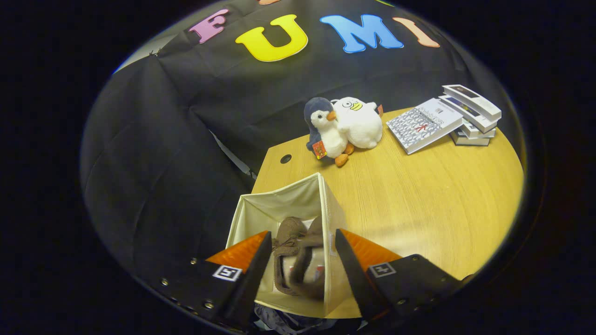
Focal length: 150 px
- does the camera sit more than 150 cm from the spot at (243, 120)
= no
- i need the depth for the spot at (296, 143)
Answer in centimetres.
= 73.8
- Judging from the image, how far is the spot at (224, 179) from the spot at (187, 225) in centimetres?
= 40.7
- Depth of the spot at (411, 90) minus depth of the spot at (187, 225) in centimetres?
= -10.0
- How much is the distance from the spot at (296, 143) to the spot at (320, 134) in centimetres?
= 30.3
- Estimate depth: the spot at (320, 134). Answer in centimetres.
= 44.8
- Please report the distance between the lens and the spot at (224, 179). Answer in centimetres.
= 87.5
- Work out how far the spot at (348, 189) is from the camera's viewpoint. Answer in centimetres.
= 41.5
